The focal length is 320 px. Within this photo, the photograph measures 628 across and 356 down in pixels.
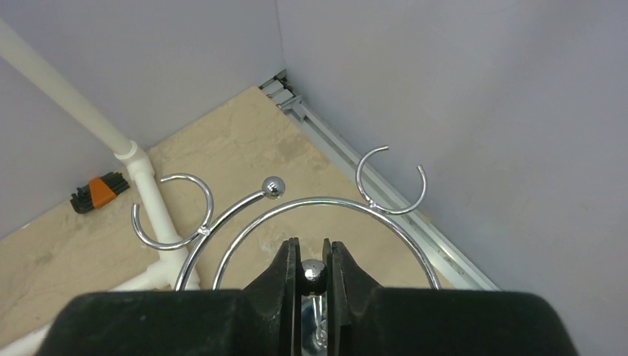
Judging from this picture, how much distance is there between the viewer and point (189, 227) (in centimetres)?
45.2

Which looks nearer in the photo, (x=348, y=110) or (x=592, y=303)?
(x=592, y=303)

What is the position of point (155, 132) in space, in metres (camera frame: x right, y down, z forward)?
(-0.258, -0.077, 0.502)

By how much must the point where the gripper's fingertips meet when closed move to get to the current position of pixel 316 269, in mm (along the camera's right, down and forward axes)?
(1, -3, -24)

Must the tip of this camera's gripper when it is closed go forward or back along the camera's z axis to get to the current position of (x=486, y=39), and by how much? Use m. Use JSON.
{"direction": "forward", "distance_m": 0.101}

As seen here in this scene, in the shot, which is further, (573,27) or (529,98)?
(529,98)

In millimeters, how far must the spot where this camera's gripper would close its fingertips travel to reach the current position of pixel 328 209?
314

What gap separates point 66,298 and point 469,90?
1.753 feet

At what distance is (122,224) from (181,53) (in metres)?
0.25

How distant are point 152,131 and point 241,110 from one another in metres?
0.14

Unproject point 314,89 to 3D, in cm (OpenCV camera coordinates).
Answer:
(-0.9, -15.5, 54.4)

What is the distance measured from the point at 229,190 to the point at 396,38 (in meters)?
0.30

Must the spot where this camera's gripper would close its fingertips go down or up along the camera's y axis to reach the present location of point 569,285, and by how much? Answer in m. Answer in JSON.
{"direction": "down", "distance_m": 0.073}

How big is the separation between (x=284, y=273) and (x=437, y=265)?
37.0 centimetres

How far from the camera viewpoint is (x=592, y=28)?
19.0 centimetres

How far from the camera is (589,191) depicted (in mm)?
252

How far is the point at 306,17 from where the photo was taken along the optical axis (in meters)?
0.43

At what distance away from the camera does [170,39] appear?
0.42 m

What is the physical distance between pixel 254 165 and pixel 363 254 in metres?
0.21

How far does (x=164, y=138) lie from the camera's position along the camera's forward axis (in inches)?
20.55

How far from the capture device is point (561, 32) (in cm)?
20.4

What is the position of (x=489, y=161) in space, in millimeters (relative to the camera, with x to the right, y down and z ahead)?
(170, -20, 321)

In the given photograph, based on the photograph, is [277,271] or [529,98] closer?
[277,271]

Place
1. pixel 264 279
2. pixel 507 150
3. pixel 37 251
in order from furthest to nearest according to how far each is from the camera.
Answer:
pixel 37 251
pixel 507 150
pixel 264 279

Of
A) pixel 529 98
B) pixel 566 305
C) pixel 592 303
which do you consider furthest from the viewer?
pixel 566 305

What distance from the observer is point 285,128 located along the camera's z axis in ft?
1.72

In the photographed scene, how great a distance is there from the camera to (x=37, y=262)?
1.424ft
